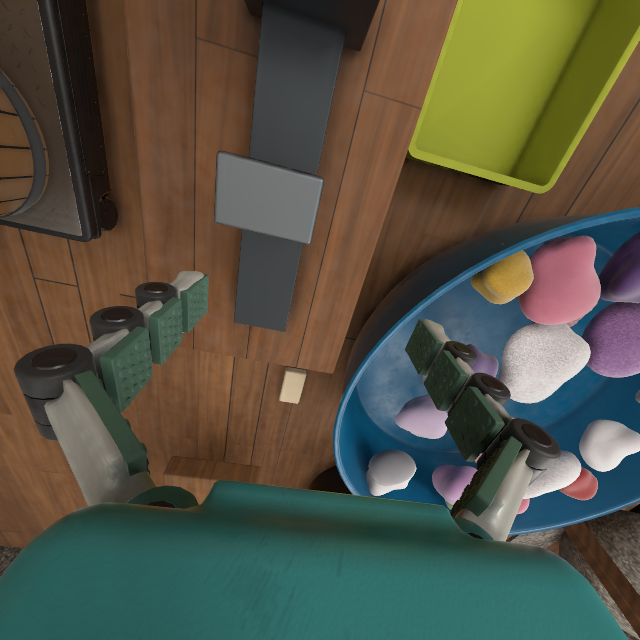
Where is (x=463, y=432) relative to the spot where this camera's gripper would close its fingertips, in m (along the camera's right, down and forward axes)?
(0.058, 0.046, -0.047)

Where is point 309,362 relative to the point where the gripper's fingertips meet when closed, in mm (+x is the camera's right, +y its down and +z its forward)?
(-26, 122, 594)

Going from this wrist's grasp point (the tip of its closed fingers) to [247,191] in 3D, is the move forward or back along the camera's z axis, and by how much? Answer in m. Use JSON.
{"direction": "forward", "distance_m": 0.202}

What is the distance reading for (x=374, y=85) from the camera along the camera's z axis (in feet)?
1.493

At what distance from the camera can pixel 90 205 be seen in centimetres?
68.9

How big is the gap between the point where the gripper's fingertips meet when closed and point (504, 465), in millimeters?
103

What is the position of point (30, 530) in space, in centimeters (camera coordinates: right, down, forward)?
(-191.8, 139.5, 176.4)

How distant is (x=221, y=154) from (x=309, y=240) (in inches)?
5.93

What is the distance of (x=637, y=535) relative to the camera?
1.429 metres

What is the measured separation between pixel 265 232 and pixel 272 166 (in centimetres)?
8.3

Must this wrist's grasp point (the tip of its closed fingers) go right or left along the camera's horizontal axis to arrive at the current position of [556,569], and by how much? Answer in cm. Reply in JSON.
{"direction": "right", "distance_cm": 3.9}

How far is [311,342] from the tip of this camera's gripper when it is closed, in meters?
0.565

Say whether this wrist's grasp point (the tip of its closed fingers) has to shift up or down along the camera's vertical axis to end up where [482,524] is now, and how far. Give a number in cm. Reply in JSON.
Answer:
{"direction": "down", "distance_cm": 5.3}

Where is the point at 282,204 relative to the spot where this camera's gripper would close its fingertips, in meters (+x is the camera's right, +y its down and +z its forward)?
(-0.048, -0.153, 0.210)

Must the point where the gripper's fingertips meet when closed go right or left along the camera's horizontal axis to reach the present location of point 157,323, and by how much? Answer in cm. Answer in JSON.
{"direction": "left", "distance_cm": 5.6}

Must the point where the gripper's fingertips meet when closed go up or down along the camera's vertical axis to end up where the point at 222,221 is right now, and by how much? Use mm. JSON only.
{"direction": "up", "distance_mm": 134}

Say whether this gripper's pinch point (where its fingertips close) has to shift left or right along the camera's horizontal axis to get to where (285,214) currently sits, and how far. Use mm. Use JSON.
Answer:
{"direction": "left", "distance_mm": 45}

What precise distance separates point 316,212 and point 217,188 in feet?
0.437

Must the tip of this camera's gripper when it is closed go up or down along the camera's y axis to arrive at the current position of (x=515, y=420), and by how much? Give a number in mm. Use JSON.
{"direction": "down", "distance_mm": 37}

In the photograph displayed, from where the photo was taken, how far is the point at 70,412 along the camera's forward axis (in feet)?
0.209
